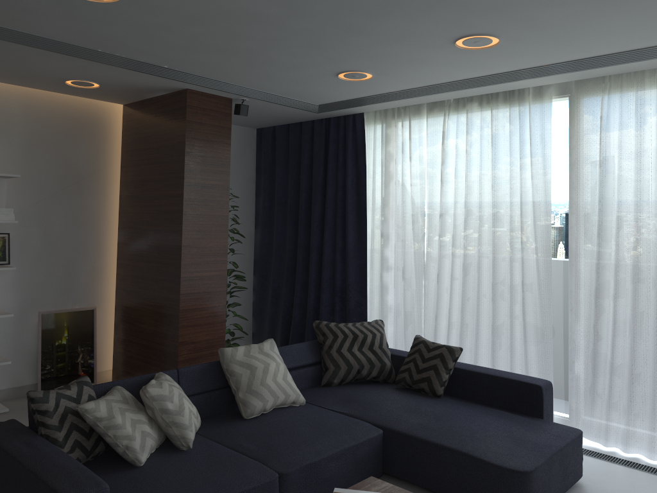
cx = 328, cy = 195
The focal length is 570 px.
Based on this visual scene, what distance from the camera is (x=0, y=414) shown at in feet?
14.0

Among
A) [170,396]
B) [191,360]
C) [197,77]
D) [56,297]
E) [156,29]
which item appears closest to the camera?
[170,396]

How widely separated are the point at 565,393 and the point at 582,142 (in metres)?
1.85

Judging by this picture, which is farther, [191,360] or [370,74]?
[191,360]

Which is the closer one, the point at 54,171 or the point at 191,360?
the point at 191,360

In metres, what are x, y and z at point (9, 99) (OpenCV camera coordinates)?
(-2.62, -0.79, 4.65)

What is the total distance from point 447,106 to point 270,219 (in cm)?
240

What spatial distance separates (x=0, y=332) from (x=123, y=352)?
98 cm

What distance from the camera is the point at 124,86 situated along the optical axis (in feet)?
14.9

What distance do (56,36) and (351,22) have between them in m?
1.75

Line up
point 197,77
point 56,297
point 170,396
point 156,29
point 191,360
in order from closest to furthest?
1. point 170,396
2. point 156,29
3. point 197,77
4. point 191,360
5. point 56,297

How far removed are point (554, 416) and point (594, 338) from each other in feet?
2.45

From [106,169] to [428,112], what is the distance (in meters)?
3.00

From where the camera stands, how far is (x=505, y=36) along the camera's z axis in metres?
3.17

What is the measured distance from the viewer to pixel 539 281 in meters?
4.26

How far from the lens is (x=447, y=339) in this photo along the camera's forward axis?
15.6 ft

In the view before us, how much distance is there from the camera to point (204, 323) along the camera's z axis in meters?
4.64

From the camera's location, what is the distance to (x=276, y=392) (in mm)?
3513

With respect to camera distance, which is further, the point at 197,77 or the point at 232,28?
the point at 197,77

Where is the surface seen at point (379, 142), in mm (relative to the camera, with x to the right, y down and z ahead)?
(486, -511, 5399)

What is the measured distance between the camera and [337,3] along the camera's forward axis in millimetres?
2744

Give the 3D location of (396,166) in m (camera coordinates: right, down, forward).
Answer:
(0.62, -0.27, 5.19)

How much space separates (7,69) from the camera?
13.4 ft
